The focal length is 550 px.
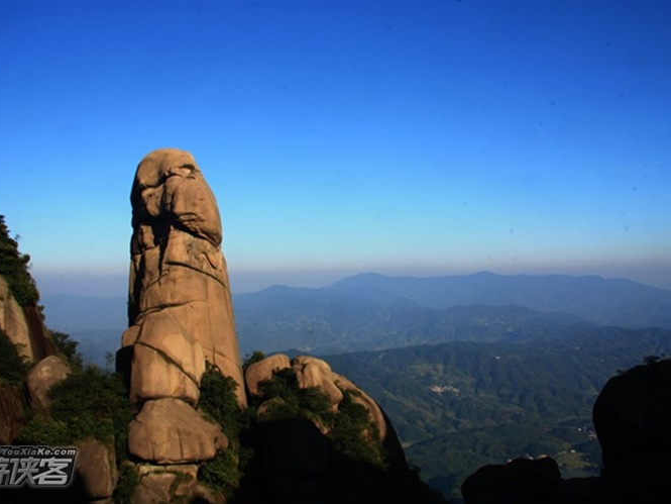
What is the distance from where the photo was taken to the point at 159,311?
27.4 metres

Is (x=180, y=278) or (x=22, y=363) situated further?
(x=180, y=278)

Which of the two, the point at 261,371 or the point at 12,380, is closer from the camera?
the point at 12,380

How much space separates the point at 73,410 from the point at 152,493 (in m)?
4.64

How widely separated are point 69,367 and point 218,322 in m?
7.22

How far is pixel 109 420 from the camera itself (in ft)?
72.3

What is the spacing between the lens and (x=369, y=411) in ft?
102

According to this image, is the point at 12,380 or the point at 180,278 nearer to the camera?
the point at 12,380

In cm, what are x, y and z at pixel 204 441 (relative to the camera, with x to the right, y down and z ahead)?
(-549, 794, 2309)

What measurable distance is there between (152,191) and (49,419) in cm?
1294

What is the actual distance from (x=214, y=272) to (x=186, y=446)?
9.59 m

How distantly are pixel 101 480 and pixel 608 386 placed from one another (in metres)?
19.5

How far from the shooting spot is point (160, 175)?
29625 millimetres

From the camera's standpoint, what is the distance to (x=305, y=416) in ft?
89.9

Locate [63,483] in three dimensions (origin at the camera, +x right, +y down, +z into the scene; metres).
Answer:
(-9.68, 8.20, 19.56)

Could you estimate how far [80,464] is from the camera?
20.2m

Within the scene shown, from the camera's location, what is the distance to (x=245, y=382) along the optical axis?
3068 cm

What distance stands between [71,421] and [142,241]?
11.1 meters

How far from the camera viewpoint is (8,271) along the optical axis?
26104 millimetres

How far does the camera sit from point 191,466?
2268 cm

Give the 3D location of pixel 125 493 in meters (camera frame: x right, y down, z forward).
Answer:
(-7.91, 9.08, 20.76)
